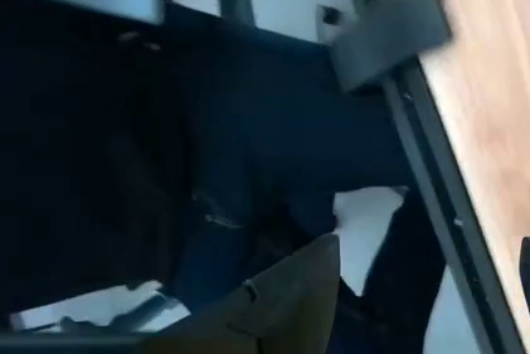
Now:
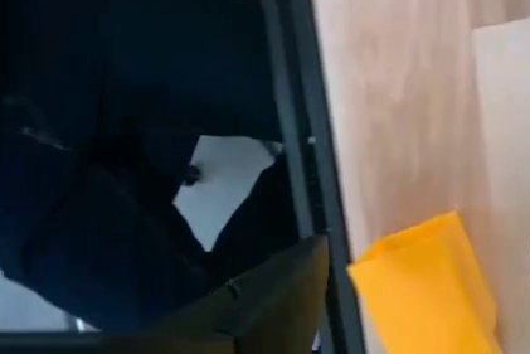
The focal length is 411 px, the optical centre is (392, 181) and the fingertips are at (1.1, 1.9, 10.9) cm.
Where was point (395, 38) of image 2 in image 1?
[520, 128]
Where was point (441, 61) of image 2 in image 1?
out of view
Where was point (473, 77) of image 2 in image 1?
out of view
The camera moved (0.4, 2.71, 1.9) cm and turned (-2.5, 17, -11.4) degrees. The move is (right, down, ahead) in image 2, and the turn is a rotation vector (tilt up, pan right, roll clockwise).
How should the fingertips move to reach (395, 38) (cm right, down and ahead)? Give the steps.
Same point in image 1: (520, 128)
Lens distortion: small
Without the rotation = (520, 128) rotated by (2.5, -17, 11.4) degrees = (404, 126)
Disparity in y = 126 - 38 = 88 px
Pixels from centre = 126 - 181 = -55 px
Depth = (focal length * move down - pixels from centre * move ahead) / disparity = (411 * 2.71 - (-55) * 1.9) / 88 = (1113.81 - (-104.5)) / 88 = 1218.31 / 88 = 13.8 cm
Right of the camera = (x - centre x) * depth / focal length = (395 - 392) * 13.8 / 411 = 0.1 cm
Down from the camera = (y - centre y) * depth / focal length = (38 - 181) * 13.8 / 411 = -4.8 cm
From the fingertips = (right, down, depth) - fingertips = (0.1, -4.8, 13.8) - (1.1, 1.9, 10.9) = (-1.0, -6.7, 2.9) cm
Between the fingers? no
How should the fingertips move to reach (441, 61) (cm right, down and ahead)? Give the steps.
Same point in image 1: out of view, so can't triangulate
Depth by eye ≈ 13.8 cm
Right of the camera = (x - centre x) * depth / focal length = (441 - 392) * 13.8 / 411 = 1.6 cm
Down from the camera = (y - centre y) * depth / focal length = (61 - 181) * 13.8 / 411 = -4.0 cm
From the fingertips = (right, down, depth) - fingertips = (1.6, -4.0, 13.8) - (1.1, 1.9, 10.9) = (0.5, -5.9, 2.9) cm
Between the fingers? no
